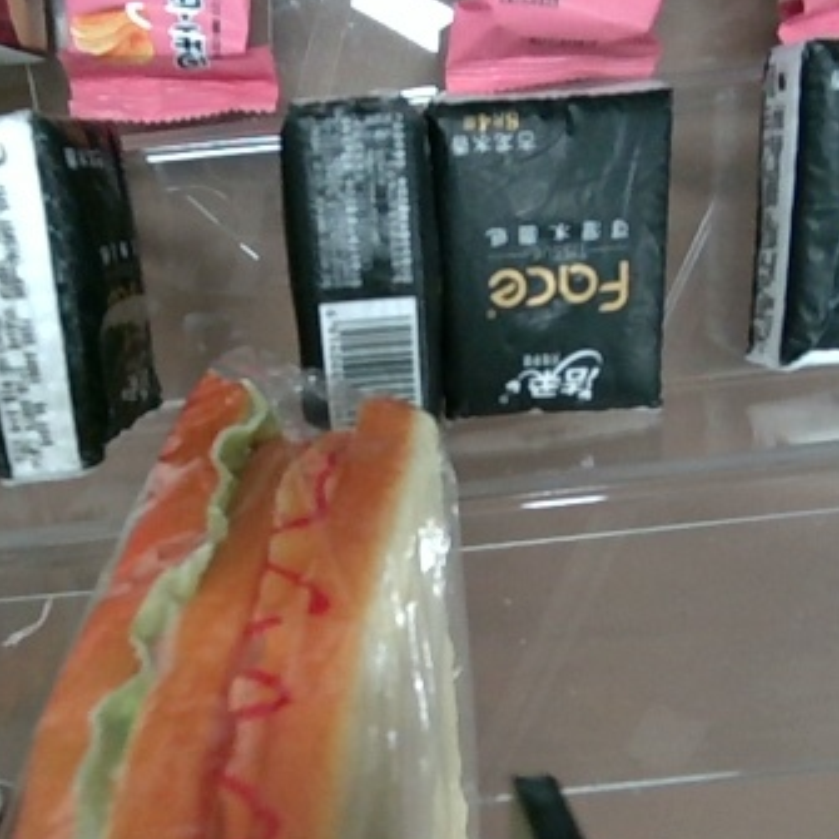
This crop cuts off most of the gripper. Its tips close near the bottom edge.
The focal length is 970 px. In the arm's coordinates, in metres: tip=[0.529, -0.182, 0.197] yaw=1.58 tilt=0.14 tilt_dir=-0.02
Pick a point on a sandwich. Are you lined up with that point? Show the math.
Sandwich: pixel (236, 735)
Going straight down, the gripper lands at: (334, 478)
Offset right in the image ≈ -0.007 m
Offset up in the image ≈ 0.022 m, after correcting for the viewing angle (in raw pixels, the point is below the landing spot)
Image right, in the arm's axes = (cos(yaw), sin(yaw)) = (cos(1.58), sin(1.58)) = (-0.009, 1.000)
Image up, in the arm's axes = (-sin(yaw), cos(yaw)) = (-1.000, -0.009)
Move = offset right × image right + offset up × image up = -0.007 × (-0.009, 1.000) + 0.022 × (-1.000, -0.009) = (-0.022, -0.007) m
New position = tip + move = (0.529, -0.182) + (-0.022, -0.007) = (0.507, -0.189) m
Length of the move = √((-0.022)² + (-0.007)²) = 0.023 m
Lined up (within 0.02 m)? 0.023 ≥ 0.02, so no
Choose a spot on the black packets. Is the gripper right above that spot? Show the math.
Black packets: pixel (549, 246)
Going straight down, the gripper lands at: (334, 478)
Offset right in the image ≈ 0.054 m
Offset up in the image ≈ 0.082 m
Image right, in the arm's axes = (cos(yaw), sin(yaw)) = (cos(1.58), sin(1.58)) = (-0.009, 1.000)
Image up, in the arm's axes = (-sin(yaw), cos(yaw)) = (-1.000, -0.009)
Move = offset right × image right + offset up × image up = 0.054 × (-0.009, 1.000) + 0.082 × (-1.000, -0.009) = (-0.082, 0.053) m
New position = tip + move = (0.529, -0.182) + (-0.082, 0.053) = (0.447, -0.129) m
Length of the move = √((-0.082)² + 0.053²) = 0.098 m
Lined up (within 0.02 m)? 0.098 ≥ 0.02, so no
